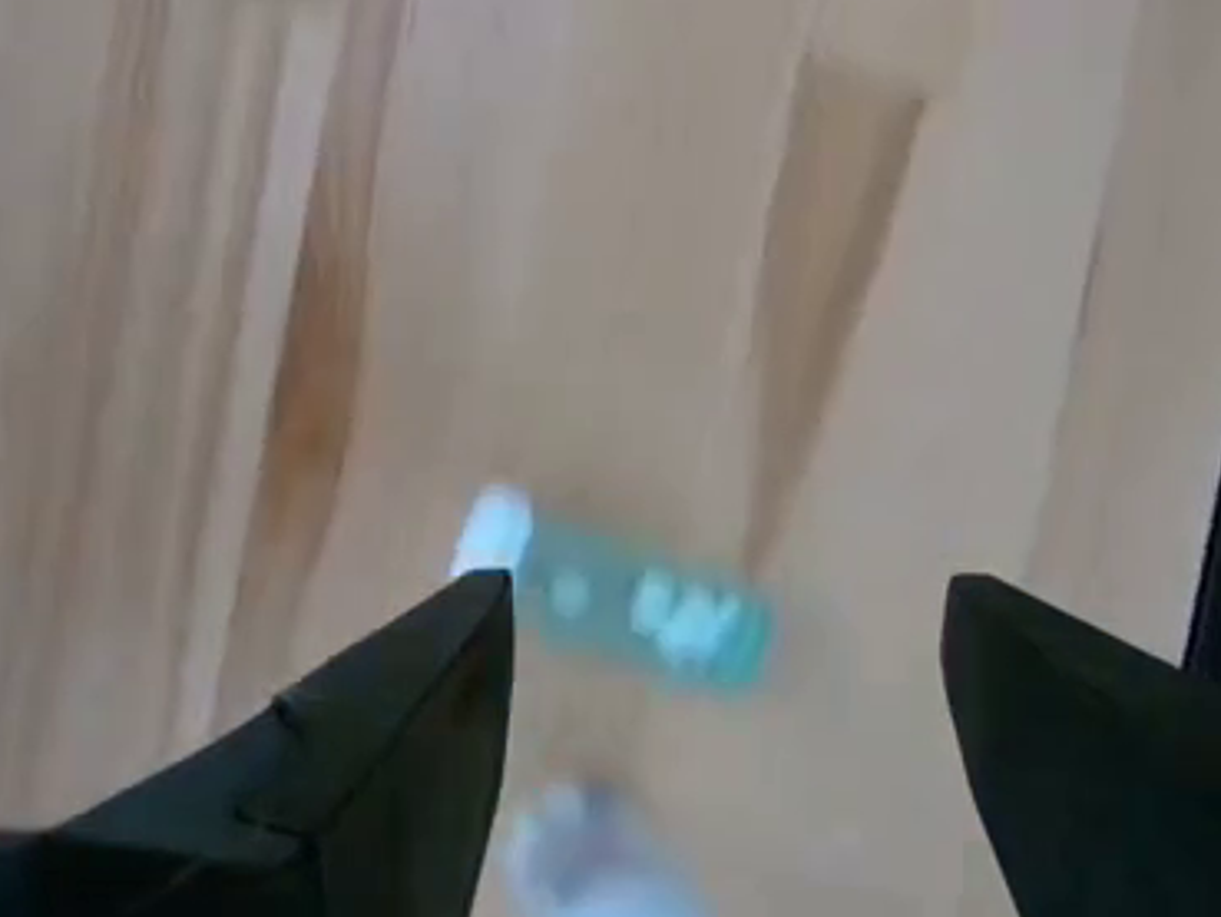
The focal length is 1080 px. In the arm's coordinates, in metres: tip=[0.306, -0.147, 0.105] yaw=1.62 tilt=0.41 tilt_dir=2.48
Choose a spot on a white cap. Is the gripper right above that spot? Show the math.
White cap: pixel (501, 514)
Going straight down, the gripper lands at: (546, 507)
Gap right in the picture: about -0.009 m
Gap up in the picture: about -0.001 m
Picture right, in the arm's axes = (cos(yaw), sin(yaw)) = (cos(1.62), sin(1.62)) = (-0.049, 0.999)
Picture up, in the arm's axes = (-sin(yaw), cos(yaw)) = (-0.999, -0.049)
Move = gap right * picture right + gap up * picture up = -0.009 * (-0.049, 0.999) + (-0.001) * (-0.999, -0.049) = (0.001, -0.009) m
New position = tip + move = (0.306, -0.147) + (0.001, -0.009) = (0.307, -0.156) m
Distance to move = sqrt(0.001^2 + (-0.009)^2) = 0.009 m
Lined up (within 0.02 m)? 0.009 < 0.02, so yes
